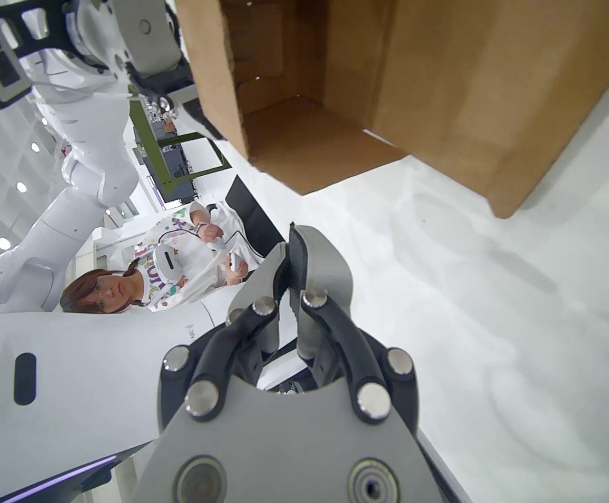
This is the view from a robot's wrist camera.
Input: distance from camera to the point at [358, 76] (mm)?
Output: About 130 millimetres.
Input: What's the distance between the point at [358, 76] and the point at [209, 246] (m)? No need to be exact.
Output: Estimated: 0.89 metres.
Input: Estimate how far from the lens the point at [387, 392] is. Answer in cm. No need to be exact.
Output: Roughly 6 centimetres from the viewpoint.
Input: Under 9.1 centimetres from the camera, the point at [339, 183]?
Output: no
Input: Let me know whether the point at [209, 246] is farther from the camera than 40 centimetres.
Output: yes
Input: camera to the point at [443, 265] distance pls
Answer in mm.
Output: Somewhere near 132 millimetres.
